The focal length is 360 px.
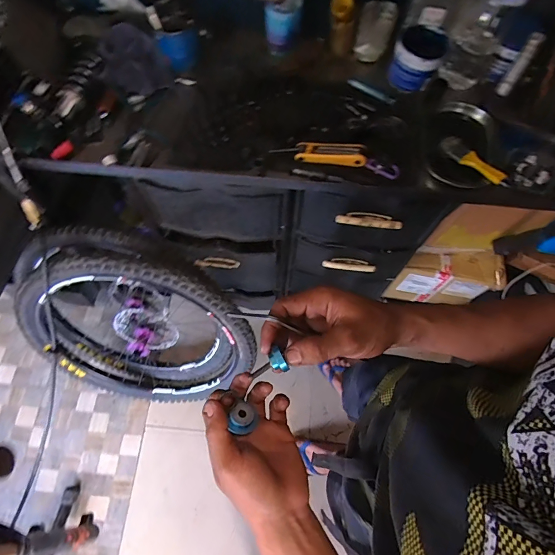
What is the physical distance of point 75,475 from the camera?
1227 millimetres

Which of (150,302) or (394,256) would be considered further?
(150,302)

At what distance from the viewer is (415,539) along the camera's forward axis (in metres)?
0.28

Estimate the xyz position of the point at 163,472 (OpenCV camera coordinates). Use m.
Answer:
(-0.398, 0.682, 1.259)

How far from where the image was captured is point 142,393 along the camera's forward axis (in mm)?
1299

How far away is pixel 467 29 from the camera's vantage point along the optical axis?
785 millimetres

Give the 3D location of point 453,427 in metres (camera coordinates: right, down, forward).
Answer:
(0.155, 0.133, 0.319)

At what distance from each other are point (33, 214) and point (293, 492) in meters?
0.76

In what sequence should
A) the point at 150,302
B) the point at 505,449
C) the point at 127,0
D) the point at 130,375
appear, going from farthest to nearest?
the point at 130,375
the point at 150,302
the point at 127,0
the point at 505,449

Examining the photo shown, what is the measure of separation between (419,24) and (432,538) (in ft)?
2.96

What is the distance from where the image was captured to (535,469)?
0.712ft

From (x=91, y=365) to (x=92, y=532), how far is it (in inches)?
20.18

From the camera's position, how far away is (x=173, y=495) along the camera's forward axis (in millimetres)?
1238

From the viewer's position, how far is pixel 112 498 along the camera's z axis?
3.982 feet

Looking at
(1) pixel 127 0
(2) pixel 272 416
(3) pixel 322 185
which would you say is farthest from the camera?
(1) pixel 127 0

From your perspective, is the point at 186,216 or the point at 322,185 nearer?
the point at 322,185

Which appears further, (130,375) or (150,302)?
(130,375)

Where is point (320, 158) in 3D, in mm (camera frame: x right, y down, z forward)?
(84, -232, 703)

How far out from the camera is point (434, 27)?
761mm

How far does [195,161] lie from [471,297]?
949 mm

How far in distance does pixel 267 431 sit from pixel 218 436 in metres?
0.07

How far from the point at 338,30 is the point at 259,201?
41.5 centimetres

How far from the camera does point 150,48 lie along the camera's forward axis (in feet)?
2.43
